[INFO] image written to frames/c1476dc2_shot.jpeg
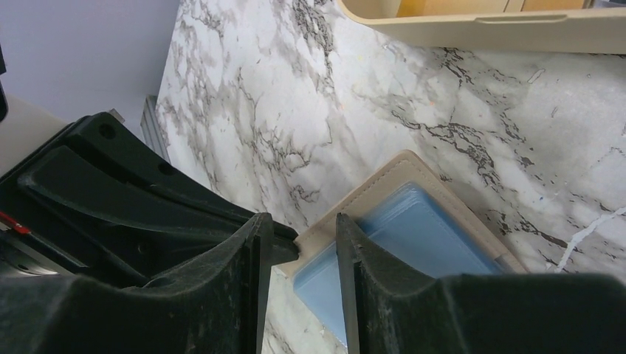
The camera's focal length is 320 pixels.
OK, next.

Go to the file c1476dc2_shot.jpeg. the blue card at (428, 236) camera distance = 124 mm
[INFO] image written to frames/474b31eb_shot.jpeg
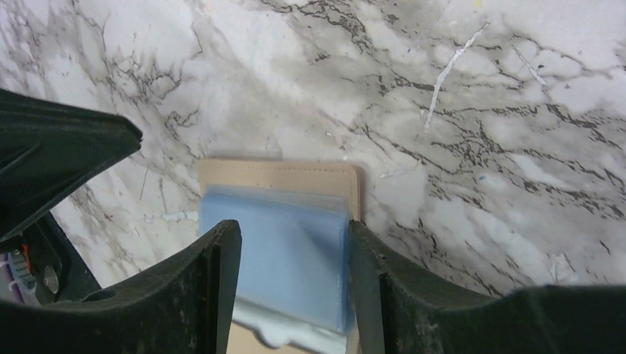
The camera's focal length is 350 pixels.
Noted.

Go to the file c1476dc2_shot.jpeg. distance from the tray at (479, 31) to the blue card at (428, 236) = 76 mm
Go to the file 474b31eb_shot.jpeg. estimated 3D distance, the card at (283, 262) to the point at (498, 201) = 101 mm
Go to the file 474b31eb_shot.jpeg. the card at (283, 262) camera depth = 176 mm
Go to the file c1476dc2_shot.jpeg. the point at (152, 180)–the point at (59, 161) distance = 38 mm
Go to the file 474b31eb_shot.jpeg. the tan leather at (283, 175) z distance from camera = 187 mm
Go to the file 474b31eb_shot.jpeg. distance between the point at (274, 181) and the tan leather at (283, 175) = 7 mm
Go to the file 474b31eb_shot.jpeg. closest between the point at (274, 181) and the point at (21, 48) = the point at (274, 181)
